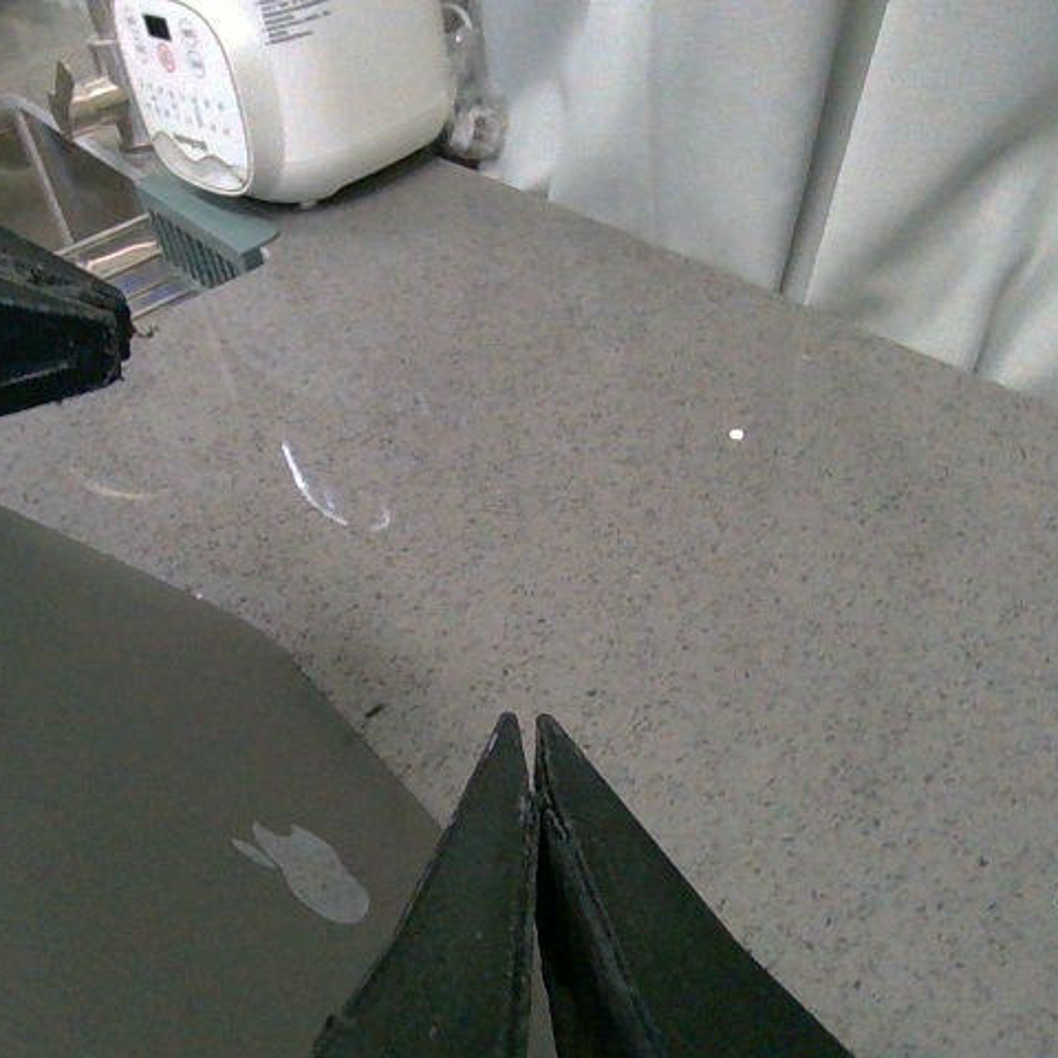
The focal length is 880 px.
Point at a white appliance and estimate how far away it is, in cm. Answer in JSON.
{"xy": [278, 100], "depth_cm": 58.4}
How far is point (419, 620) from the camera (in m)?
0.373
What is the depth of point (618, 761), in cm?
31.5
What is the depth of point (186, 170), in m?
0.671
